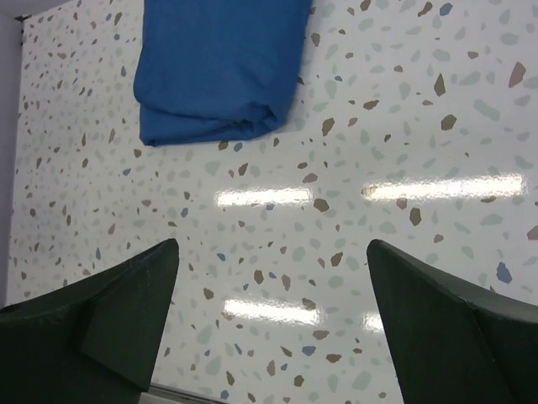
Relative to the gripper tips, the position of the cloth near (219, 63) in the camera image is higher.
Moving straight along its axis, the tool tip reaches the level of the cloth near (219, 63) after 34.2 cm.
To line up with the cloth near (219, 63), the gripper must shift left.
